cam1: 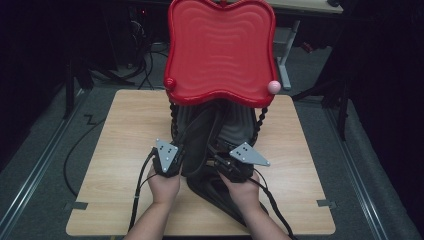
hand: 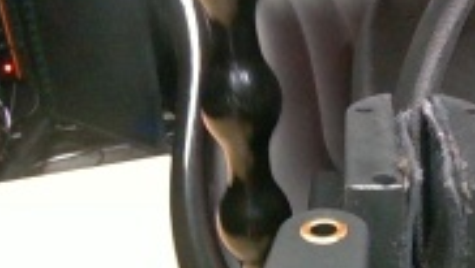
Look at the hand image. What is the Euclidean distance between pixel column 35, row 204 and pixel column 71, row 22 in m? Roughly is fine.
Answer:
1.4 m
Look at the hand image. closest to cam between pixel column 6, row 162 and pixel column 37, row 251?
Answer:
pixel column 37, row 251
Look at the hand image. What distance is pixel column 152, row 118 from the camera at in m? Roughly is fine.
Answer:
1.7 m
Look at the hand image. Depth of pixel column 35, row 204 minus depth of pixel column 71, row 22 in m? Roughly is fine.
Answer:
-1.3 m
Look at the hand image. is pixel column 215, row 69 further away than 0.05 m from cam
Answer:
yes
